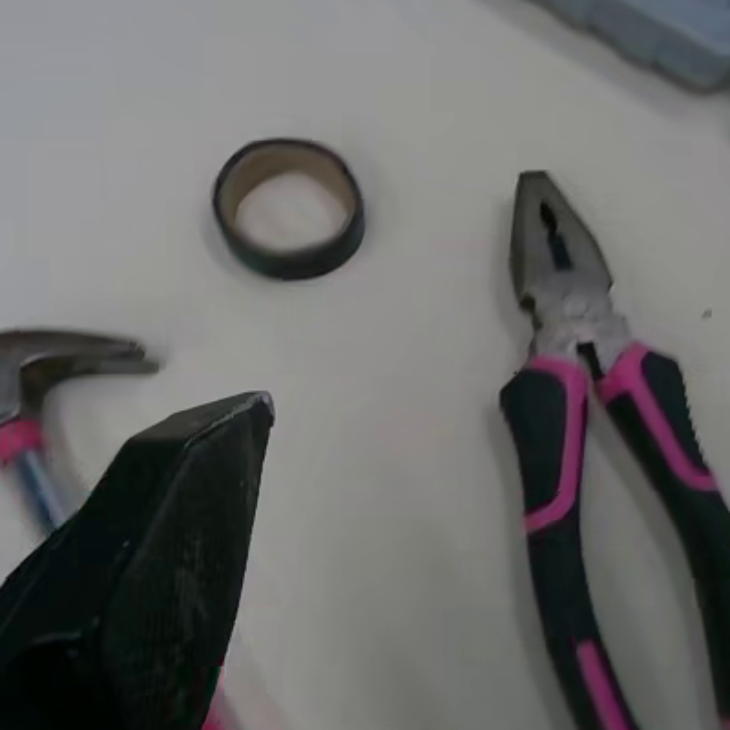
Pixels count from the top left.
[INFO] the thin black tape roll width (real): 4.2 centimeters
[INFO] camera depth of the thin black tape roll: 21.6 centimeters
